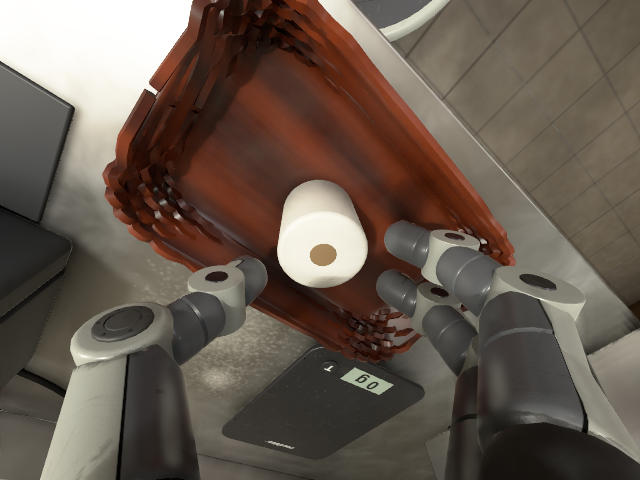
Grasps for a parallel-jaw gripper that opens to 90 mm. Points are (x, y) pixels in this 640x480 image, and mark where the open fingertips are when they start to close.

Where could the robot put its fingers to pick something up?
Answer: [[265, 234], [376, 221]]

